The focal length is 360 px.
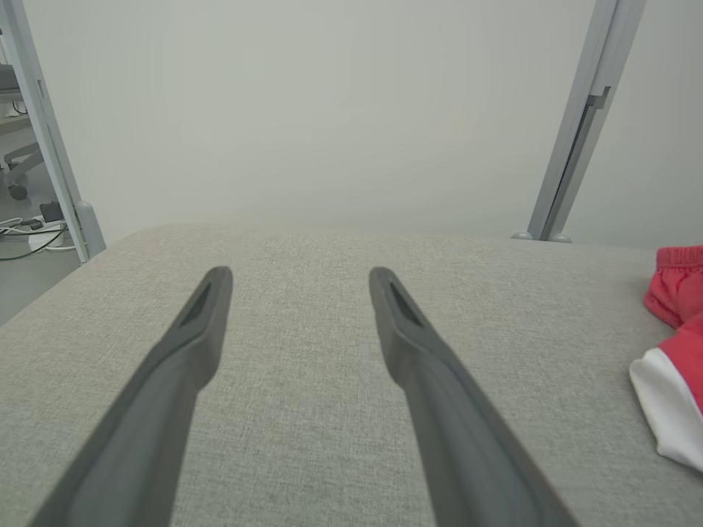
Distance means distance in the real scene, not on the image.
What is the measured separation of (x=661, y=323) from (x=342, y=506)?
28.1 centimetres

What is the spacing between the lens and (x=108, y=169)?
737 millimetres

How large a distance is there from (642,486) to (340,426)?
0.502 feet

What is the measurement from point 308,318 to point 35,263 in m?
1.18

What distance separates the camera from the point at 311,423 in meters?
0.21

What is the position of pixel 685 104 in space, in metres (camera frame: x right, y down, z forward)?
(0.528, -0.253, 0.597)

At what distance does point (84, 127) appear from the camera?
69.0cm

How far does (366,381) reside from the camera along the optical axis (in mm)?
235

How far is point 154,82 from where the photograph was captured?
631 millimetres

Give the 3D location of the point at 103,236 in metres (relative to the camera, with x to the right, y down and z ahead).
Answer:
(-0.625, -0.069, 0.837)

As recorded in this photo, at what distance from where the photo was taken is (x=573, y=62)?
0.58m

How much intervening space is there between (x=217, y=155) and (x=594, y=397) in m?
0.70

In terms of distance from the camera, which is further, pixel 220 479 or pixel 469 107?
pixel 469 107

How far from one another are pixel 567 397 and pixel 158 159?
784 mm

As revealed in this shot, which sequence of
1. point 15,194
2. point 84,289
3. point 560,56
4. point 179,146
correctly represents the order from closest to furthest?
point 84,289
point 560,56
point 179,146
point 15,194

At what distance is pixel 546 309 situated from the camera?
1.005 feet

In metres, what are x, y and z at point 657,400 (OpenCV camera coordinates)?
(0.172, 0.077, 0.217)

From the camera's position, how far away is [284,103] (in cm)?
63.8

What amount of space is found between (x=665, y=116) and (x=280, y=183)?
66.6cm

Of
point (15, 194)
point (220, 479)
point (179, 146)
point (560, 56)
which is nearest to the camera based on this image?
point (220, 479)

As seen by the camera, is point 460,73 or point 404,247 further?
point 460,73

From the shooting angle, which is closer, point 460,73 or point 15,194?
point 460,73

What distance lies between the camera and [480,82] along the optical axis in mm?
600
